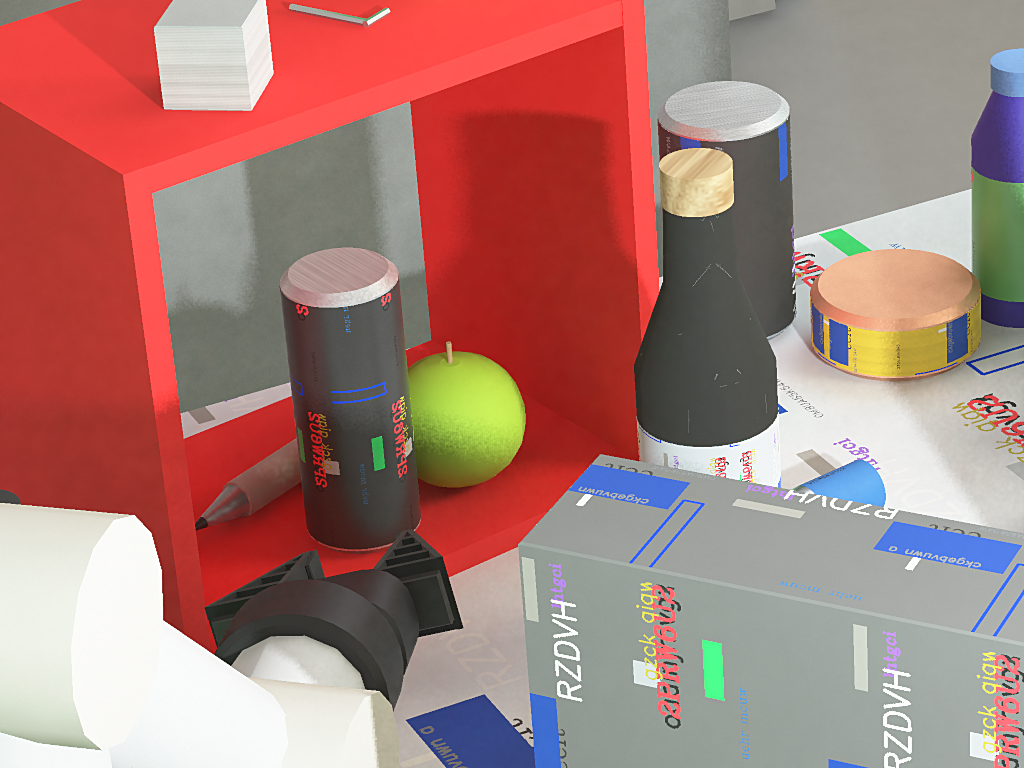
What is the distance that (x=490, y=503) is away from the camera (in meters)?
1.62

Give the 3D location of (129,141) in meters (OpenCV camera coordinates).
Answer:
(-0.157, -0.100, 1.434)

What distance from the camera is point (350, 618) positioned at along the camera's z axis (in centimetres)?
130.9

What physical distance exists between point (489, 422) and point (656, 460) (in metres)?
0.16

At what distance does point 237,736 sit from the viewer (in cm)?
117.8

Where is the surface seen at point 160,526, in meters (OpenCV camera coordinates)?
(-0.150, 0.061, 1.491)

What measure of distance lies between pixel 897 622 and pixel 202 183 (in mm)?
1093

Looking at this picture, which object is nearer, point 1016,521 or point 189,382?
point 1016,521

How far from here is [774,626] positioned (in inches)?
41.63

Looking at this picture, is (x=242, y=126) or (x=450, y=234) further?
(x=450, y=234)

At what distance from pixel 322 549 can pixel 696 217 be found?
0.28 metres

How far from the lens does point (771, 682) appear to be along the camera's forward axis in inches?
42.05

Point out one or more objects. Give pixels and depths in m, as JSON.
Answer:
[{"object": "cube", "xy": [213, 54], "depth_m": 1.442}]

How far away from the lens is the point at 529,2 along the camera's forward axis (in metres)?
1.54

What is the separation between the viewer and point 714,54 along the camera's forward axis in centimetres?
219.3

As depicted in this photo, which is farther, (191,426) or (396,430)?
(191,426)

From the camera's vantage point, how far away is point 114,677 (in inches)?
43.20

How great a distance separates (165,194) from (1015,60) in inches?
22.37
